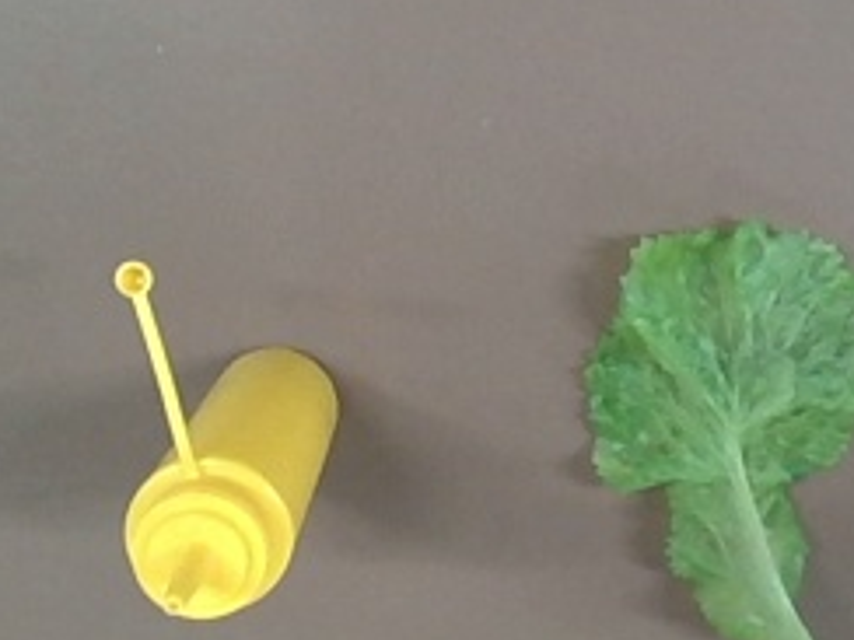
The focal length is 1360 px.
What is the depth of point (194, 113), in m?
0.502
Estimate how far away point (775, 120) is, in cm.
51.4
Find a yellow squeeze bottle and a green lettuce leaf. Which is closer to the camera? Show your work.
Yellow squeeze bottle: pixel (211, 526), depth ≈ 37.1 cm
Green lettuce leaf: pixel (740, 358), depth ≈ 51.0 cm
Compare the depths: 37.1 < 51.0
Closer: yellow squeeze bottle
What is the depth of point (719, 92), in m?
0.511
